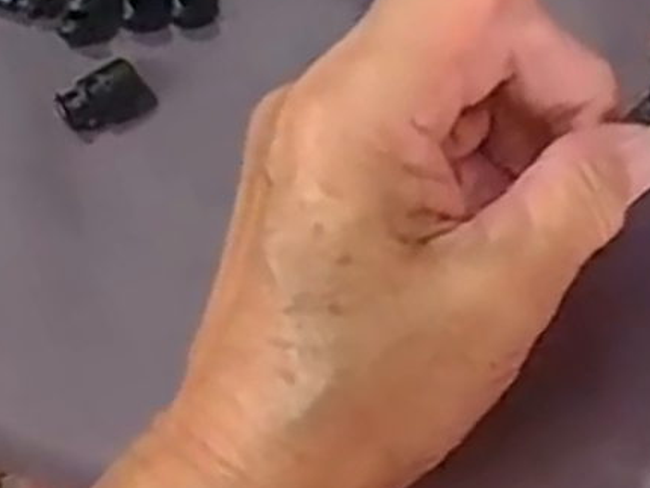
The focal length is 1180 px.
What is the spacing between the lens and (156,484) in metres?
0.222

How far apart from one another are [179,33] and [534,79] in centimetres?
9.6

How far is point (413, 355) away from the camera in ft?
0.713

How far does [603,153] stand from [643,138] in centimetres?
1.3

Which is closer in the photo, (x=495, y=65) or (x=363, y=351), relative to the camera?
(x=363, y=351)

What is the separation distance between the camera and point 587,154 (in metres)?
0.240

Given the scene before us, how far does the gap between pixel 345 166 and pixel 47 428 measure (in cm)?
10.7

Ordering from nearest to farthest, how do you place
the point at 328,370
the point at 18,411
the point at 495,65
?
1. the point at 328,370
2. the point at 495,65
3. the point at 18,411

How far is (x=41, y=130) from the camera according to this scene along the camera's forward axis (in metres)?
0.291

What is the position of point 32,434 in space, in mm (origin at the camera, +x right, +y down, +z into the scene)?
(-70, 45, 276)

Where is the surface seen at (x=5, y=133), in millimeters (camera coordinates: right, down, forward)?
(-79, -27, 290)

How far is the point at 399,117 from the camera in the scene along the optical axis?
0.219 meters

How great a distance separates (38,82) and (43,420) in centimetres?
8.4

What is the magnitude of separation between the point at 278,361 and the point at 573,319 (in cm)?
9.2

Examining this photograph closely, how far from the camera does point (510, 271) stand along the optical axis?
22.4 centimetres

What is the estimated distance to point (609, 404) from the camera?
277mm

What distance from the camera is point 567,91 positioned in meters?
0.252

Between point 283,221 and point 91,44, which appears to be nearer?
point 283,221

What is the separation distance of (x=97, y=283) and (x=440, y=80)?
0.343 ft

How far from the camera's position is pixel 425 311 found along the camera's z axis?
0.218 metres

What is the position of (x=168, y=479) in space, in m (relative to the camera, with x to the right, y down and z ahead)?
(-0.030, 0.045, 0.222)

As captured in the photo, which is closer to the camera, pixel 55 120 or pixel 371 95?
pixel 371 95

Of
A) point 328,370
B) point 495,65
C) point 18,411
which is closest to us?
point 328,370
